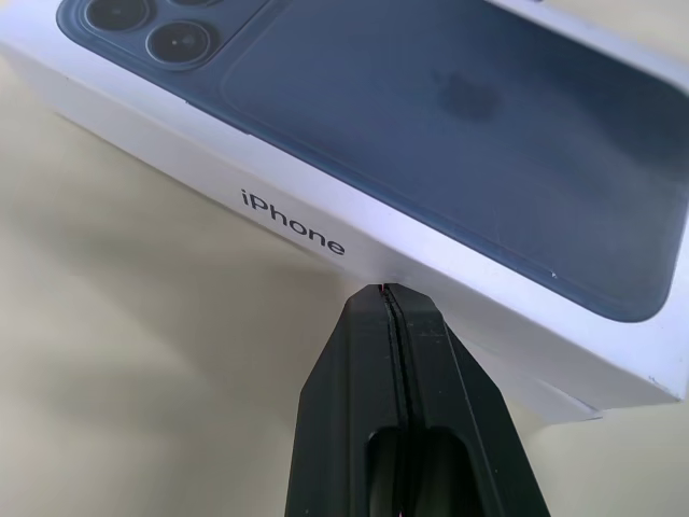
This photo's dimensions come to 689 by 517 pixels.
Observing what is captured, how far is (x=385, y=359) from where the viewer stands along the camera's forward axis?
6.7cm

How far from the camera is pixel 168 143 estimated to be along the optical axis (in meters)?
0.096

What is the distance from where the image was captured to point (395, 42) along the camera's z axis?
10.7 centimetres

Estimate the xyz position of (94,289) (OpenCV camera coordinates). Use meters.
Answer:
(-0.069, 0.007, 0.115)

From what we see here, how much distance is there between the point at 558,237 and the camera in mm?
91

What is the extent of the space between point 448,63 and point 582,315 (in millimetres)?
68

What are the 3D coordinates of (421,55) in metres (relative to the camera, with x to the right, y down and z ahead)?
(0.019, -0.052, 0.106)

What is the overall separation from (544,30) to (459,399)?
0.107 meters

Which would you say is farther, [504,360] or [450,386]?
[504,360]

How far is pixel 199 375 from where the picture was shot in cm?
10.8

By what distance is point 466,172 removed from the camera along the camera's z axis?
0.310ft

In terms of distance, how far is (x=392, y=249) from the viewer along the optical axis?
0.279ft

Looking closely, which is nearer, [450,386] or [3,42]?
[450,386]

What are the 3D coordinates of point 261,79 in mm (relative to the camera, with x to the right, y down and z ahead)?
(-20, -43, 98)

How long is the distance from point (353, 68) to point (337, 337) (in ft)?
0.218

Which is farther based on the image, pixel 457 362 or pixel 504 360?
pixel 504 360

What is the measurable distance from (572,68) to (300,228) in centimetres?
8.5

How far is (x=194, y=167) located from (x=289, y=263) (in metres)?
0.035

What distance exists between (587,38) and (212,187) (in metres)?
0.111

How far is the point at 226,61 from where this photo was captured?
0.099 metres

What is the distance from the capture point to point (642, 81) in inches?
4.47
